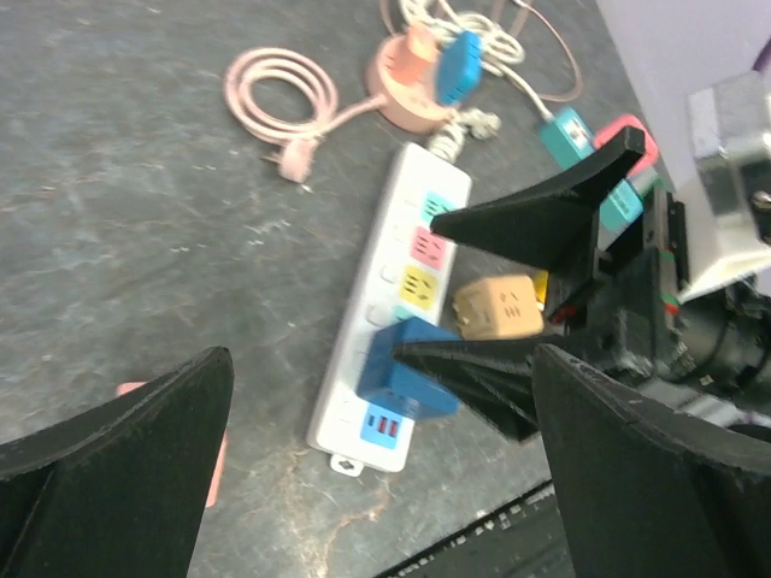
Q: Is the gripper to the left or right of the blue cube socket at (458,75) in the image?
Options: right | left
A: left
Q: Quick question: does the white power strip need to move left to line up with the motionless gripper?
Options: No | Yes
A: No
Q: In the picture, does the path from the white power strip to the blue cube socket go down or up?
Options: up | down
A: up
